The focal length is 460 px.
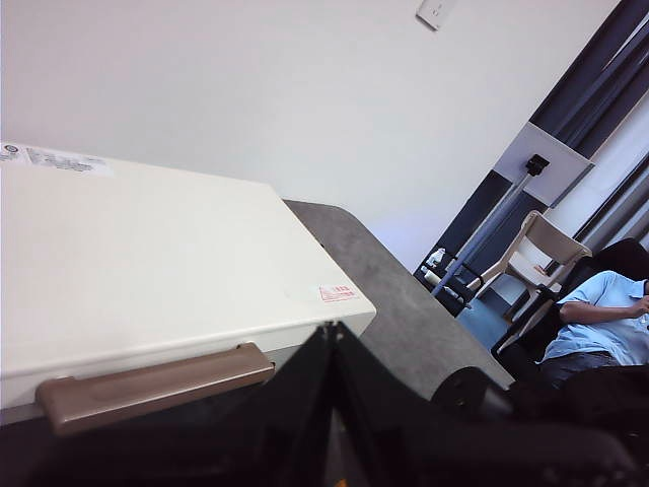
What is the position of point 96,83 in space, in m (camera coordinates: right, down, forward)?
(-0.316, -0.216, 0.622)

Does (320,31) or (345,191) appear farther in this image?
(345,191)

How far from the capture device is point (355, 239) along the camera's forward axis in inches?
39.68

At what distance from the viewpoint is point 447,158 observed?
1258 millimetres

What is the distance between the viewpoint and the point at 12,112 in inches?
23.14

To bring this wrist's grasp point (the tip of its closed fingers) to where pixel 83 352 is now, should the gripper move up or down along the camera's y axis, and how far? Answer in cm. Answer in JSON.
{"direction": "down", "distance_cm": 2.3}

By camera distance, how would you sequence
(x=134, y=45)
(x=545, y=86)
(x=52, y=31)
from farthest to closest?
(x=545, y=86) → (x=134, y=45) → (x=52, y=31)

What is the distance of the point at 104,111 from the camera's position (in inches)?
25.65

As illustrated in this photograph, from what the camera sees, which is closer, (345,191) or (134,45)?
(134,45)

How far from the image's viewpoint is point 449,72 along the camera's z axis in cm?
103.2

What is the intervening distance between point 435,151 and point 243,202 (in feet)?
2.83

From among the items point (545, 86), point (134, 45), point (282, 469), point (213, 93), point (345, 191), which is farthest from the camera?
point (545, 86)

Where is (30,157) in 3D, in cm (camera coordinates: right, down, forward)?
(-21.2, -6.1, 32.5)

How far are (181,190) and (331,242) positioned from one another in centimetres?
54.8

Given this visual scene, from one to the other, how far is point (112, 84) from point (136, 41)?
0.226ft

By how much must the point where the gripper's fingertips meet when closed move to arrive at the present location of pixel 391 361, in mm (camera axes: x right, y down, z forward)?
(92, 154, 596)

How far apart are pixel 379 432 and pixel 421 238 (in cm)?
145.7

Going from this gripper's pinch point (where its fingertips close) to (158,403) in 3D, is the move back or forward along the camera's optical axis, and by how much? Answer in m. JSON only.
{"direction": "forward", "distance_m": 0.126}

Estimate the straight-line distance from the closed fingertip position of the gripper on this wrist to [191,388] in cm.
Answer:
16.9

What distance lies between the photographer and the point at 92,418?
0.729 ft

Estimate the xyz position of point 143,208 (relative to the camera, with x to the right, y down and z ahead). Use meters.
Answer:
(-0.142, -0.027, 0.348)

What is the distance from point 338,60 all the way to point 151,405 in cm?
72.3

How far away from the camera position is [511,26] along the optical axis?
41.37 inches

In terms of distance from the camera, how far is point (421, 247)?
5.062 ft

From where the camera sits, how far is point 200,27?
65.0 centimetres

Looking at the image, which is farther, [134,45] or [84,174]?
[134,45]
